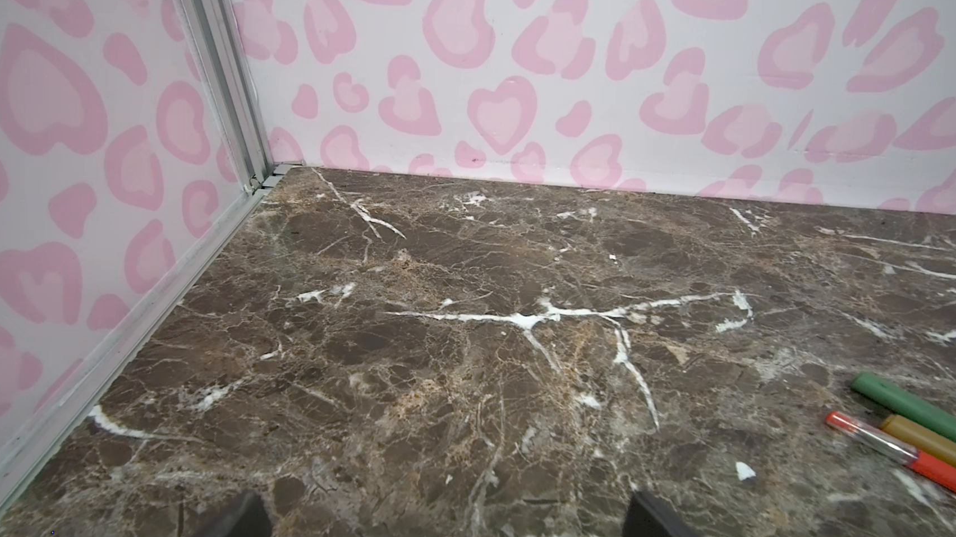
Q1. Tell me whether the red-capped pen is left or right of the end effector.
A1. right

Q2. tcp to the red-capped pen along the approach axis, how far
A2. about 8.7 centimetres

